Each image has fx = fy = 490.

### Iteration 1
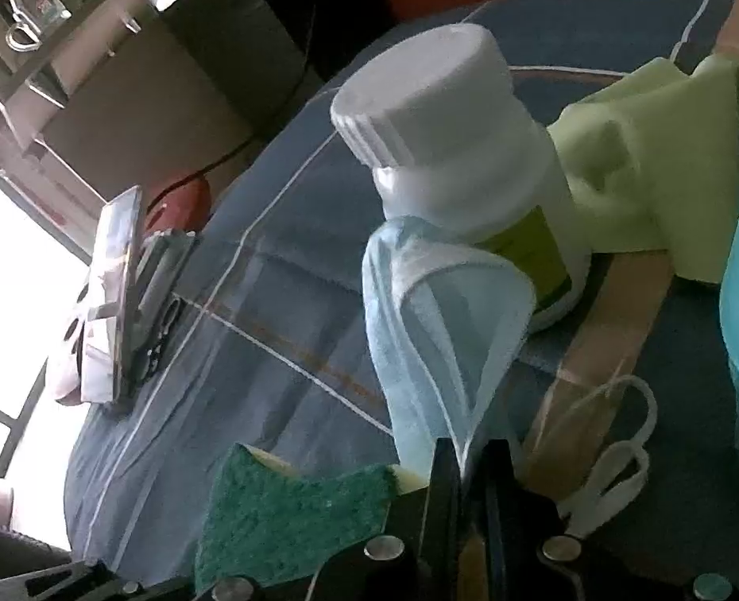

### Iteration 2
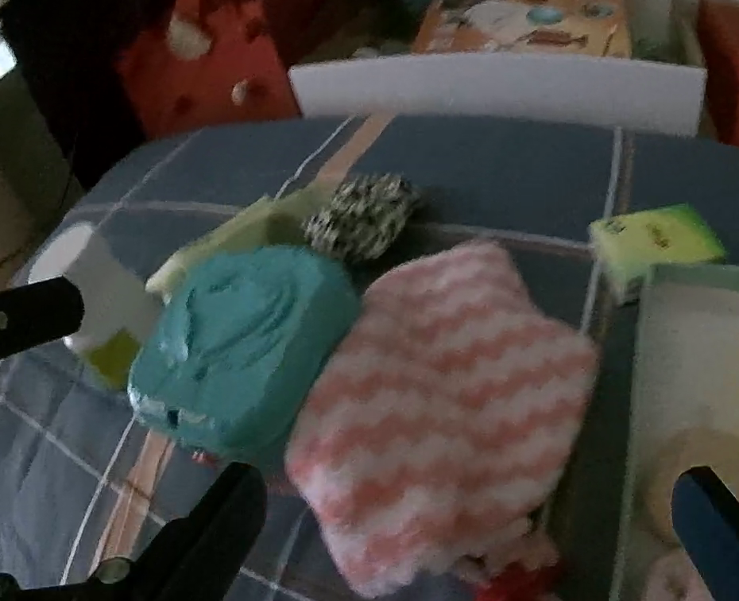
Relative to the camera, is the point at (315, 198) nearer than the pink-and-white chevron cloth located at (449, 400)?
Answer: no
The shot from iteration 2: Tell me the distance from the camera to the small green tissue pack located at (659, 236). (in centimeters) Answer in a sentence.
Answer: Measured from the camera, the small green tissue pack located at (659, 236) is 21.4 centimeters away.
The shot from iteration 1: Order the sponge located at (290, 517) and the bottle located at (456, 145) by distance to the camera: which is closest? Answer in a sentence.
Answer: Of the bottle located at (456, 145) and the sponge located at (290, 517), the one nearer the lens is the bottle.
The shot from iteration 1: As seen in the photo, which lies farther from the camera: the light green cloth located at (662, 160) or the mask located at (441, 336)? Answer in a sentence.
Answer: Comparing the mask located at (441, 336) and the light green cloth located at (662, 160), the more distant object is the light green cloth.
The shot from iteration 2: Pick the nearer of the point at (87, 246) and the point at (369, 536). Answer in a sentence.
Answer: Weighing the point at (87, 246) against the point at (369, 536) for camera distance, the nearer is the point at (369, 536).
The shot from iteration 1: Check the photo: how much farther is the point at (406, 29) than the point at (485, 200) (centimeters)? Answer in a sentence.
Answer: The point at (406, 29) is farther from the camera than the point at (485, 200) by 30.6 centimeters.
